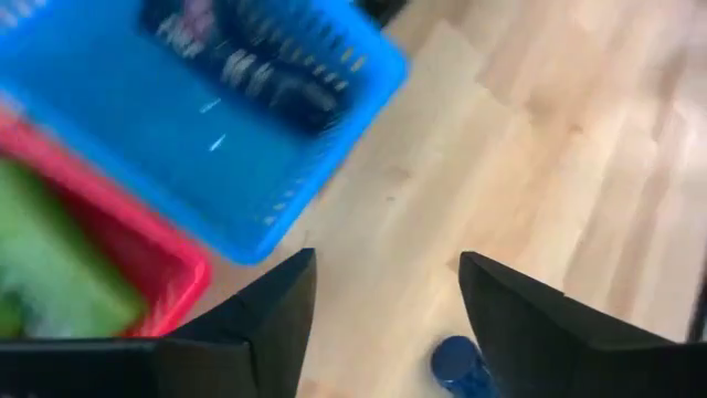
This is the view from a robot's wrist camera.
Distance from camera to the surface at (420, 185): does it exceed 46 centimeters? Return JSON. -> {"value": false}
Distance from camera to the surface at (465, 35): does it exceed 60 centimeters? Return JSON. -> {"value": false}
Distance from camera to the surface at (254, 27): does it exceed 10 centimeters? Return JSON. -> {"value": true}
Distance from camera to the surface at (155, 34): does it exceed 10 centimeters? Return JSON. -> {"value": true}
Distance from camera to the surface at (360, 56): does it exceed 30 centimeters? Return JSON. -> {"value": false}
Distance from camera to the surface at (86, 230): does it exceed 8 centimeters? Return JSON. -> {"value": true}
